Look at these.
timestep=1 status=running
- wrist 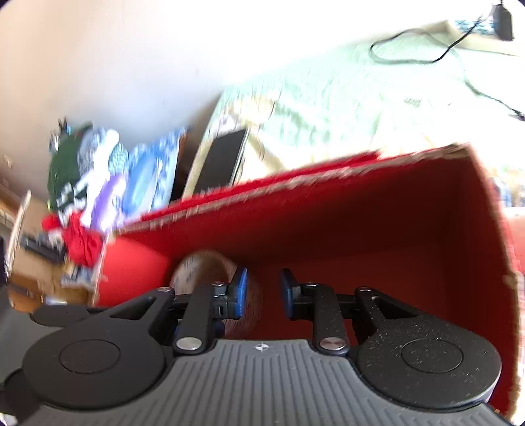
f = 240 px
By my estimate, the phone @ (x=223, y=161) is 0.37 m from the camera.
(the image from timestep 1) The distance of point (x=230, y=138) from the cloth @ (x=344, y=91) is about 0.20 m.
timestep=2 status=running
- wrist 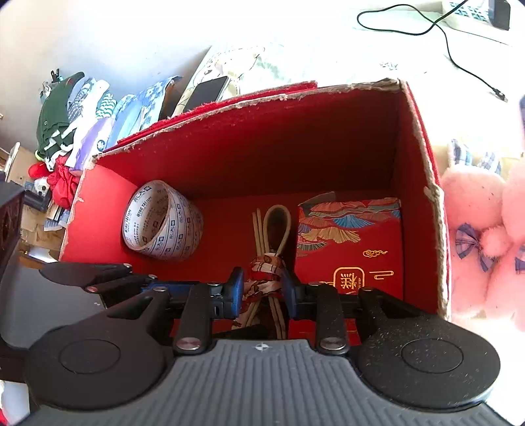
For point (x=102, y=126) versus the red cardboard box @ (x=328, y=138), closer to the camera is the red cardboard box @ (x=328, y=138).
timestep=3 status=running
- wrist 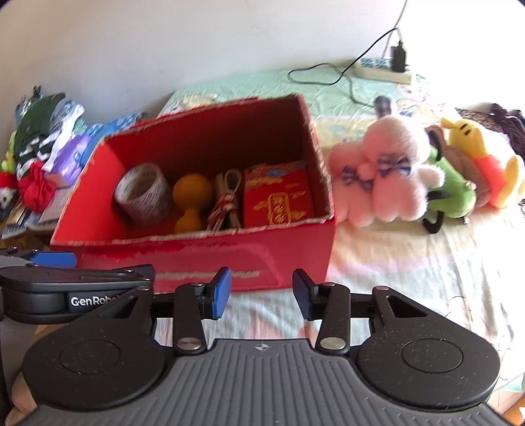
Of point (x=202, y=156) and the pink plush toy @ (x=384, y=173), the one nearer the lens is the pink plush toy @ (x=384, y=173).
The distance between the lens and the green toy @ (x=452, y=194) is 0.23 m.
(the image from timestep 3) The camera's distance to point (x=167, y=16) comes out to 0.47 m.
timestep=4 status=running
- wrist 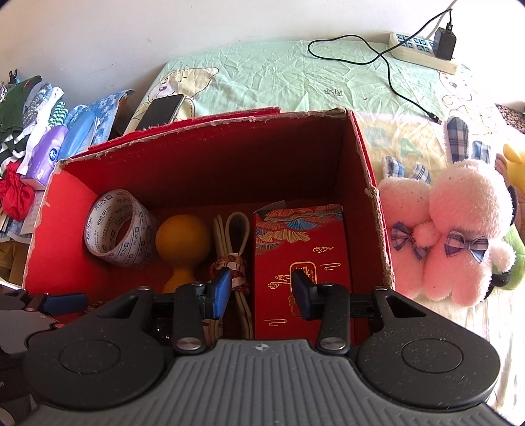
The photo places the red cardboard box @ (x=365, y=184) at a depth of 0.14 m.
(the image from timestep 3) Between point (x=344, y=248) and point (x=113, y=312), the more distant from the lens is point (x=344, y=248).
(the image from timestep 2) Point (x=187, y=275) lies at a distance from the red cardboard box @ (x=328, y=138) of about 0.21 m.
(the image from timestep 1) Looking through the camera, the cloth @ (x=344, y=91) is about 0.33 m away.
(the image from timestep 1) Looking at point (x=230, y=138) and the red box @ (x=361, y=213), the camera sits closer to the red box @ (x=361, y=213).
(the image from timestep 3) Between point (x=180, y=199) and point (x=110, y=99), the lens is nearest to point (x=180, y=199).
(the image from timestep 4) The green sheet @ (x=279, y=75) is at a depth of 0.39 m.
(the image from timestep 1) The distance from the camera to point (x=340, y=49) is 0.40 m.
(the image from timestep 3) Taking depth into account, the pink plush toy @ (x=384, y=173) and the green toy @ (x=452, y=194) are 0.09 m apart.
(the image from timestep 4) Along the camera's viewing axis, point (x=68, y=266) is 0.20 m out.
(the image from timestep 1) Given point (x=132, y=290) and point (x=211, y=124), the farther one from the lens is point (x=211, y=124).
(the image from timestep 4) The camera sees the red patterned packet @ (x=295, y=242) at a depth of 0.21 m.
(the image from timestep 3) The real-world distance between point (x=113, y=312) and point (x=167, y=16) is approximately 0.73 m.
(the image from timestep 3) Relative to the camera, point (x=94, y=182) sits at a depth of 0.28 m.
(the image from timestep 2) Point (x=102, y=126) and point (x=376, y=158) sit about 0.58 m from each other.
